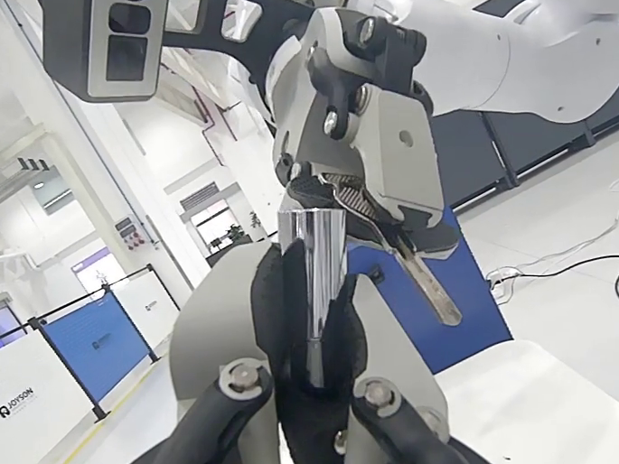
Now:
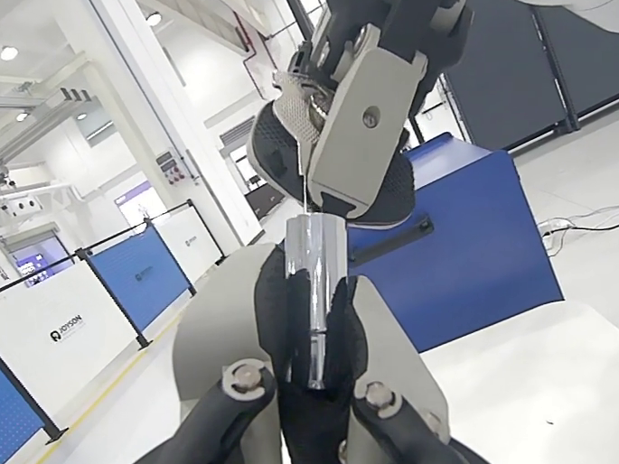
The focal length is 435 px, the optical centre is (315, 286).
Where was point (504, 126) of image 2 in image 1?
[449, 187]
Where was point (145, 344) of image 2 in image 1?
[102, 416]
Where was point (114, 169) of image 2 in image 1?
[71, 236]
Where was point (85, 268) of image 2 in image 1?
[38, 338]
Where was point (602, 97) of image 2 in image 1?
[536, 156]
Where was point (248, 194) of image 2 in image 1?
[209, 257]
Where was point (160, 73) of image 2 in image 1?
[120, 143]
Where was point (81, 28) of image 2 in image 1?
[40, 101]
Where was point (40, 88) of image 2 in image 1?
out of view
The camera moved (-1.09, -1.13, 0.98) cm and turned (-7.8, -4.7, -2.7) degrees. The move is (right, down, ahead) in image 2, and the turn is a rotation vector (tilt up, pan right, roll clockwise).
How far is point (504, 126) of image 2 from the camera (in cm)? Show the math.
Match in image 1: (449, 187)
Lens distortion: small
With the camera's turn undone = (449, 187) rotated by (7.8, 4.7, 2.7) degrees = (502, 126)
Disparity in x = 502 - 504 = -2 px, too small to triangulate
Estimated depth ≈ 380.8 cm
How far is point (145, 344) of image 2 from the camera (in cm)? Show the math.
Match in image 1: (102, 416)
Lens distortion: small
With the camera's turn undone = (102, 416) rotated by (7.8, 4.7, 2.7) degrees = (146, 342)
Disparity in y = 342 - 344 = -2 px, too small to triangulate
Estimated depth ≈ 445.5 cm
